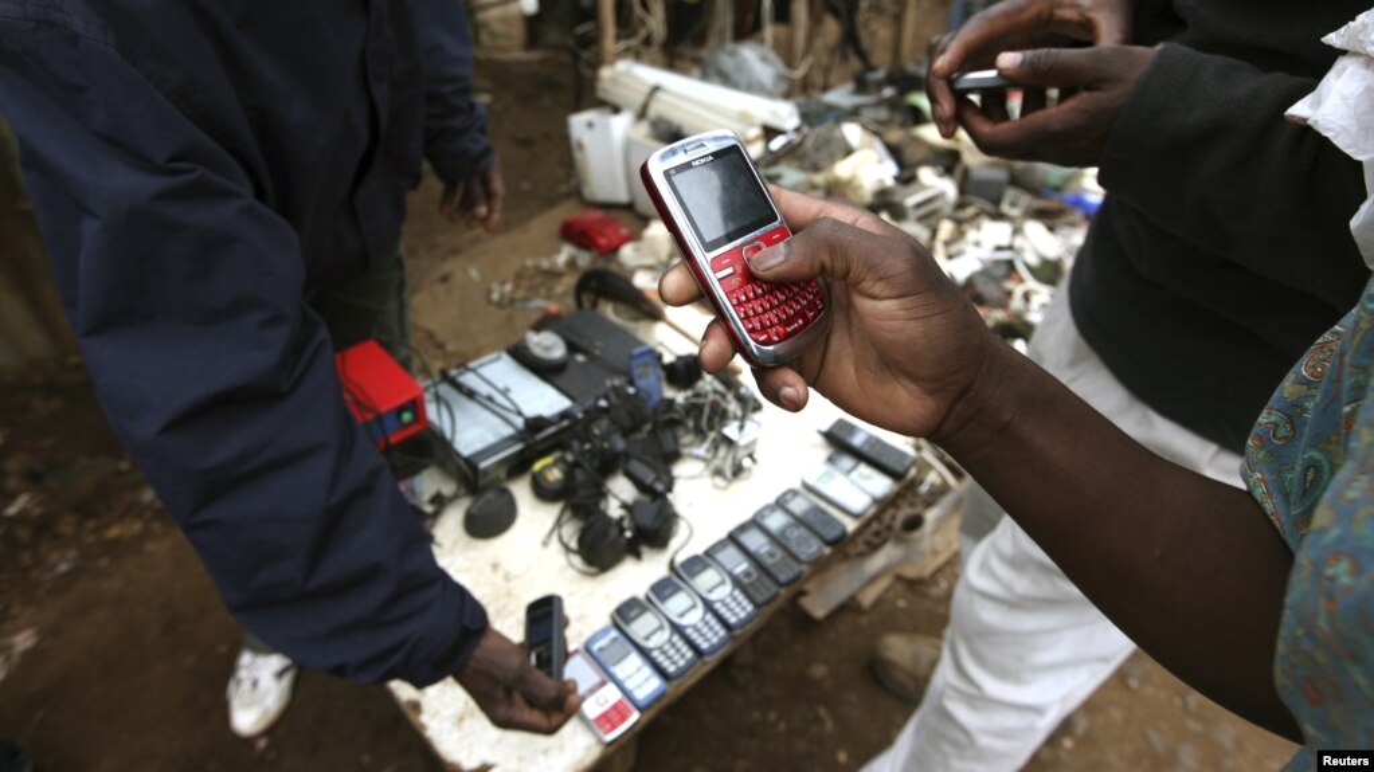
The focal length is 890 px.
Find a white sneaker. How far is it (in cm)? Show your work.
Location: (258, 692)
Edge pixels: (242, 736), (274, 651)
Apparent span = √((274 - 242)² + (736 - 651)²) = 91 px
Real span ≈ 14.0 cm
Distance from the camera = focal length × real span / apparent span = 890 × 14.0 / 91 = 136.9 cm
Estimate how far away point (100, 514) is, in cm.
167.1
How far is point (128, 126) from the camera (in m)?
0.687
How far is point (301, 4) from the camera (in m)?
0.829
